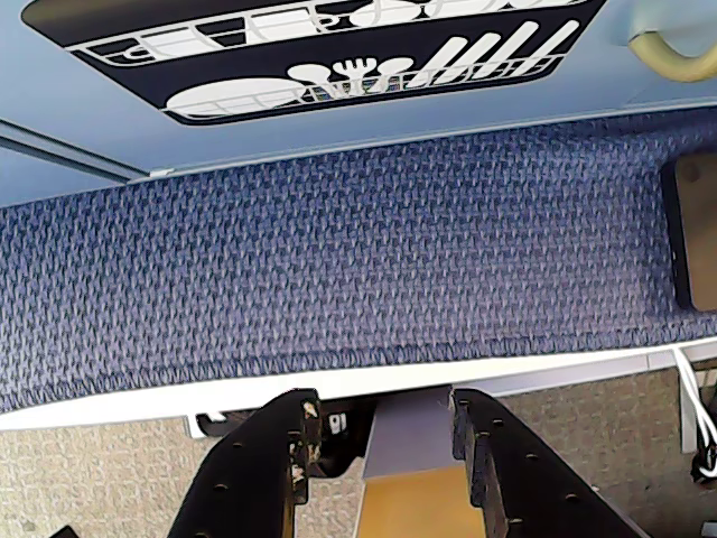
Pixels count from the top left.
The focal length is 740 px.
The z-distance from the camera to the surface at (288, 274) is 255 mm.
The z-distance from the camera to the surface at (387, 43) is 168 mm.
The z-distance from the camera to the surface at (401, 346) is 258 mm.
The z-distance from the camera to the surface at (273, 364) is 259 mm.
The z-distance from the camera to the surface at (370, 165) is 252 mm.
The z-distance from the camera to the surface at (429, 343) is 258 mm.
The surface at (545, 194) lies at roughly 252 mm from the camera.
